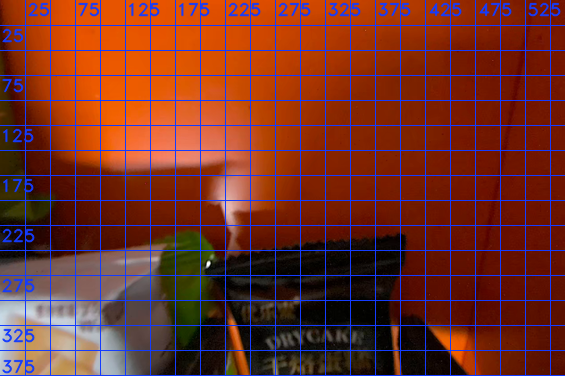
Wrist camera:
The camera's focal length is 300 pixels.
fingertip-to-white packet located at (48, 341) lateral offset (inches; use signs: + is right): -2
